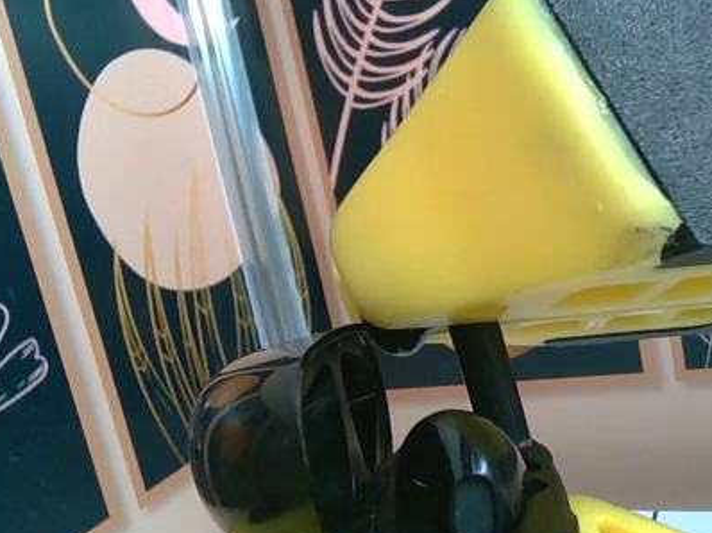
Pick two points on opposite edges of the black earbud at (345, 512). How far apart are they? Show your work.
Actual span ≈ 3.9 cm
Opposite edges: (214, 514), (572, 511)
Span in pixels = √((572 − 214)² + (514 − 511)²) = 358 px
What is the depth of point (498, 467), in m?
0.069
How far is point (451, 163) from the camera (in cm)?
7.7
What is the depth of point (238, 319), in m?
0.803
